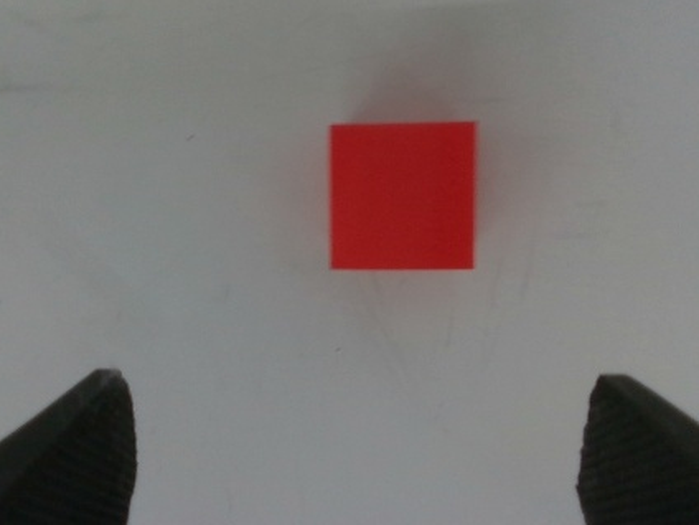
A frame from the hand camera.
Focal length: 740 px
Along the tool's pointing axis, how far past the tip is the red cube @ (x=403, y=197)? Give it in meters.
0.14
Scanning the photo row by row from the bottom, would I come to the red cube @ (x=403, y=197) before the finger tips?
no
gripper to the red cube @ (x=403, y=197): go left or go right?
right
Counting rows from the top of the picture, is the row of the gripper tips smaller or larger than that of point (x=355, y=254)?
larger
